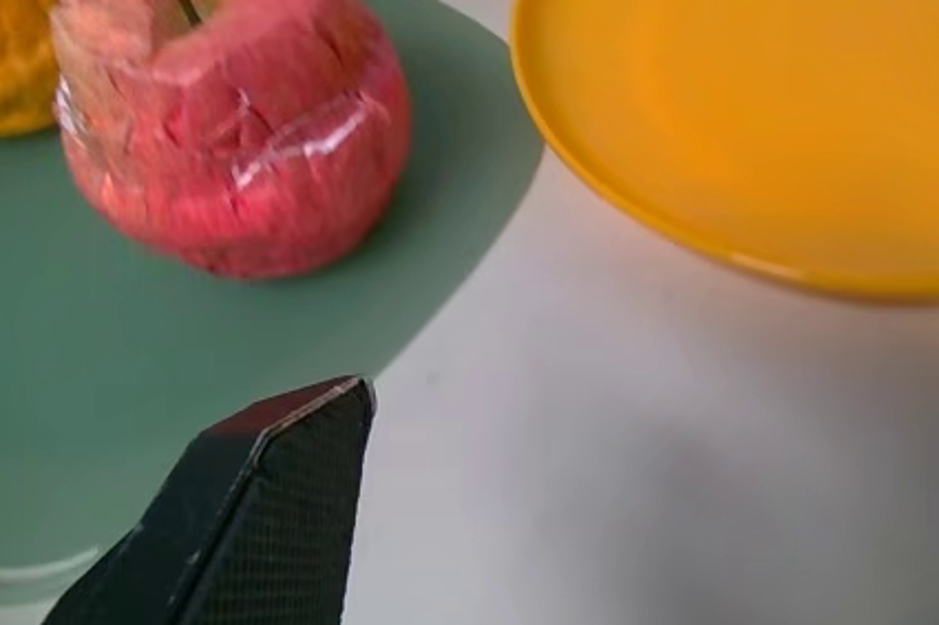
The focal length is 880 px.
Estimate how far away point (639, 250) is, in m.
0.218
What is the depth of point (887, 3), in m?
0.255
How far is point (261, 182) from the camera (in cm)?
17.9
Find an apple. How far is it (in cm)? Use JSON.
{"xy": [230, 89], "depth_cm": 16.8}
